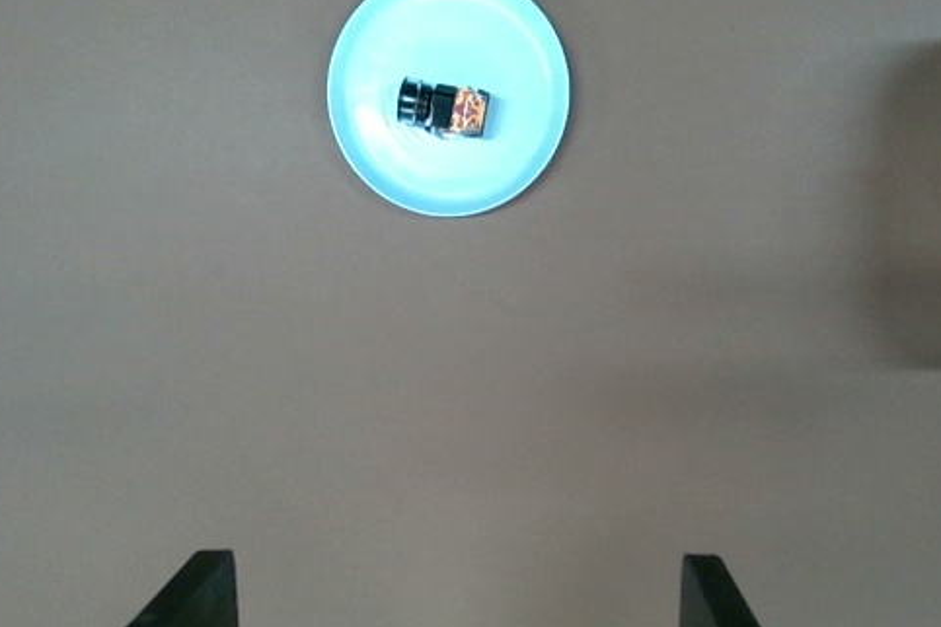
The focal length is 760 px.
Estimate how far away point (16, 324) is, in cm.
63.8
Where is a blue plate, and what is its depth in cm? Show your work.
Pixel: (458, 28)
Endpoints: (328, 91), (569, 91)
Apparent span = 569 − 328 = 241 px
Real span ≈ 18.5 cm
Distance from the camera = focal length × real span / apparent span = 760 × 18.5 / 241 = 58.3 cm
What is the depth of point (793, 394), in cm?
62.0
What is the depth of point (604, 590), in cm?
65.6
